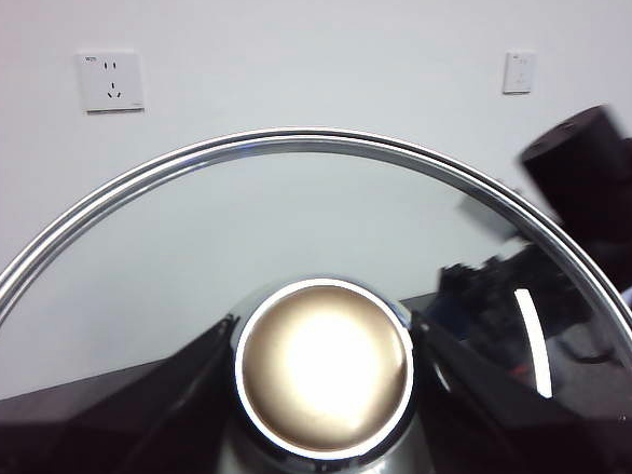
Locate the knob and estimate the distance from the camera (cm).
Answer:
[325,373], 9.8 cm

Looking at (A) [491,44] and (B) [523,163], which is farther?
(A) [491,44]

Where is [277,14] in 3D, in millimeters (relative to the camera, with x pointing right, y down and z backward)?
(-66, -382, -840)

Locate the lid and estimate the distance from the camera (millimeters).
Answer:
[294,241], 972 millimeters

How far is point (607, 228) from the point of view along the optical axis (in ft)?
0.925

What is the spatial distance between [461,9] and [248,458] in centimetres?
106.2

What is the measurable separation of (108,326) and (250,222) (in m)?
0.305

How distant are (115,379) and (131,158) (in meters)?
0.384

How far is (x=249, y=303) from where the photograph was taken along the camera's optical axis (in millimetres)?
128

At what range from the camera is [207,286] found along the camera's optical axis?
921mm

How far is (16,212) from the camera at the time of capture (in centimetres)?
77.0

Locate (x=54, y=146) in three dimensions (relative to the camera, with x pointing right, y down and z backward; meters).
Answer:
(-0.404, -0.140, -0.765)

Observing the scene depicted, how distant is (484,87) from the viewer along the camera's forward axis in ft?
3.522

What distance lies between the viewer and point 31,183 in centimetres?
76.7

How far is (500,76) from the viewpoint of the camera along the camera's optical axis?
1081 mm

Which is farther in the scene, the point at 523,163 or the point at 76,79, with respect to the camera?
the point at 76,79

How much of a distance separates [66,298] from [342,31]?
66.8 cm

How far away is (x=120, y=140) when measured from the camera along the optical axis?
80.1 centimetres

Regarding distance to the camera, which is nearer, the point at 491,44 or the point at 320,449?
the point at 320,449
